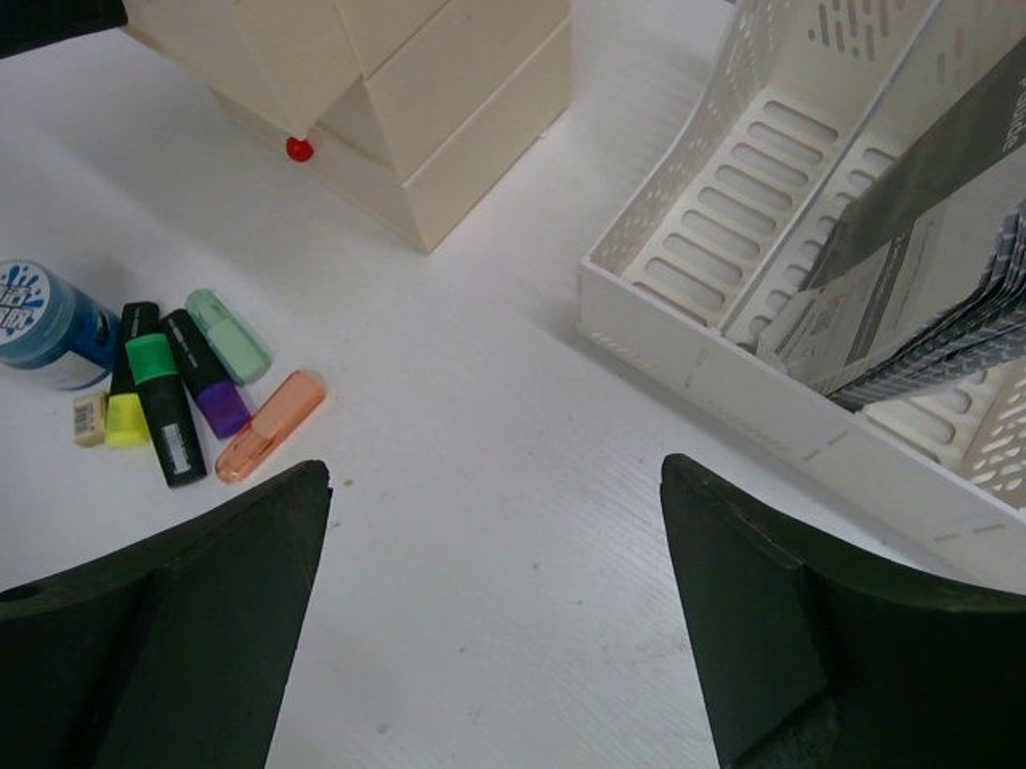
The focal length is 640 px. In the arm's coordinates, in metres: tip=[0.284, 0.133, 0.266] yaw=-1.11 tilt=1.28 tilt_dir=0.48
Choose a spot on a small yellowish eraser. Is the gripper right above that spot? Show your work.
Small yellowish eraser: pixel (90, 407)
Where the gripper would land: (533, 584)
Gap right in the image ≈ -0.294 m
Gap up in the image ≈ 0.114 m
Image right, in the arm's axes = (cos(yaw), sin(yaw)) = (cos(-1.11), sin(-1.11)) = (0.445, -0.896)
Image up, in the arm's axes = (-sin(yaw), cos(yaw)) = (0.896, 0.445)
Move = gap right × image right + gap up × image up = -0.294 × (0.445, -0.896) + 0.114 × (0.896, 0.445) = (-0.029, 0.314) m
New position = tip + move = (0.284, 0.133) + (-0.029, 0.314) = (0.255, 0.447) m
Length of the move = √((-0.029)² + 0.314²) = 0.315 m
Lined up (within 0.02 m)? 0.315 ≥ 0.02, so no
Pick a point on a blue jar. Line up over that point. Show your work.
Blue jar: pixel (58, 335)
Where the gripper would land: (533, 584)
Gap right in the image ≈ -0.293 m
Gap up in the image ≈ 0.145 m
Image right, in the arm's axes = (cos(yaw), sin(yaw)) = (cos(-1.11), sin(-1.11)) = (0.445, -0.896)
Image up, in the arm's axes = (-sin(yaw), cos(yaw)) = (0.896, 0.445)
Move = gap right × image right + gap up × image up = -0.293 × (0.445, -0.896) + 0.145 × (0.896, 0.445) = (0.000, 0.327) m
New position = tip + move = (0.284, 0.133) + (0.000, 0.327) = (0.284, 0.460) m
Length of the move = √(0.000² + 0.327²) = 0.327 m
Lined up already (within 0.02 m)? 0.327 ≥ 0.02, so no
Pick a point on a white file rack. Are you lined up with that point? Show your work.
White file rack: pixel (821, 92)
Where the gripper would land: (533, 584)
Gap right in the image ≈ 0.215 m
Gap up in the image ≈ 0.333 m
Image right, in the arm's axes = (cos(yaw), sin(yaw)) = (cos(-1.11), sin(-1.11)) = (0.445, -0.896)
Image up, in the arm's axes = (-sin(yaw), cos(yaw)) = (0.896, 0.445)
Move = gap right × image right + gap up × image up = 0.215 × (0.445, -0.896) + 0.333 × (0.896, 0.445) = (0.394, -0.044) m
New position = tip + move = (0.284, 0.133) + (0.394, -0.044) = (0.678, 0.089) m
Length of the move = √(0.394² + (-0.044)²) = 0.396 m
Lined up (within 0.02 m)? 0.396 ≥ 0.02, so no
